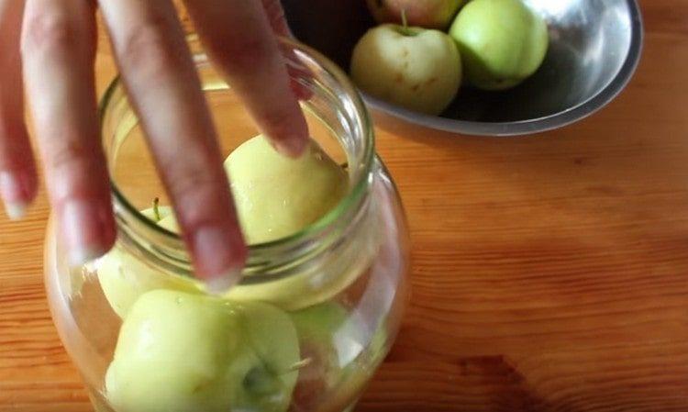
* **real distance the jar mouth @ (291, 240) to the yellow apple @ (408, 67) (cm):** 24.7
* **nearer of the yellow apple @ (408, 67) and the surface at (251, 29):** surface at (251, 29)
* **the jar mouth @ (291, 240) z distance from camera (cm):** 40.1
* **3D distance between the surface at (527, 299) and the surface at (353, 325) (cm):** 12.3
* **the surface at (119, 27) ↔ the surface at (251, 29) distance (cm):** 4.5
* **the surface at (353, 325) range from camera (cm):** 45.6
* **sensor-to-surface at (527, 299) distance (cm):** 55.4
